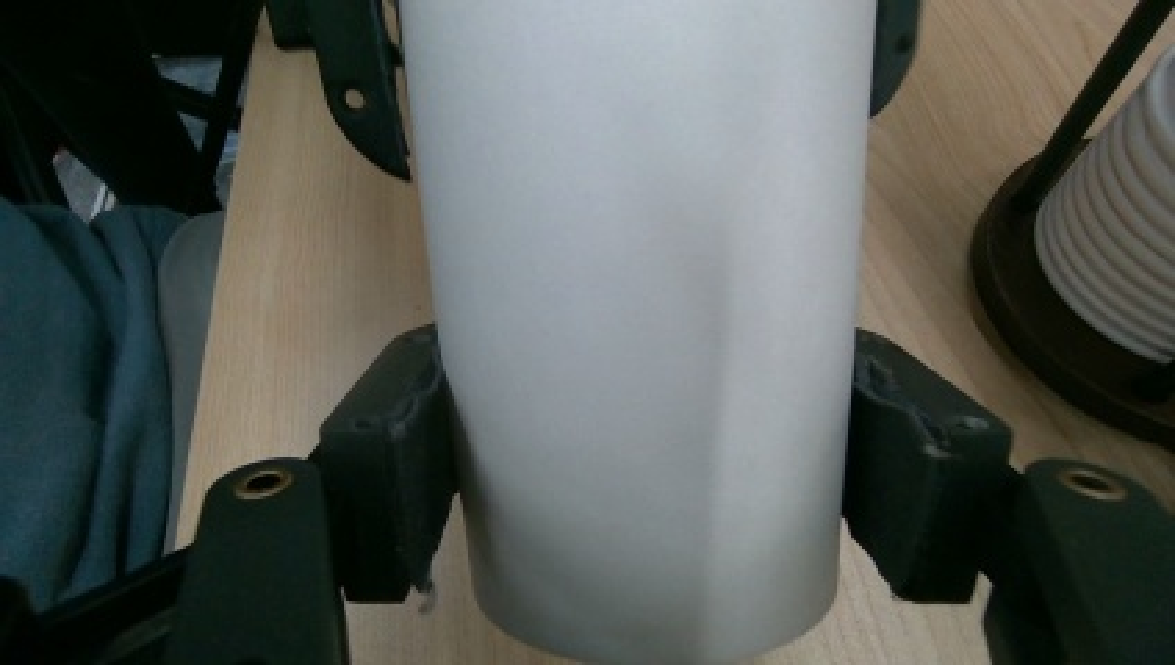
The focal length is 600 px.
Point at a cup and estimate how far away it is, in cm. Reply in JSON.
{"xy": [644, 320], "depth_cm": 6.4}
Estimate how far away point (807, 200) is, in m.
0.065
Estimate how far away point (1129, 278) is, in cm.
14.9
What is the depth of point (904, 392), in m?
0.075
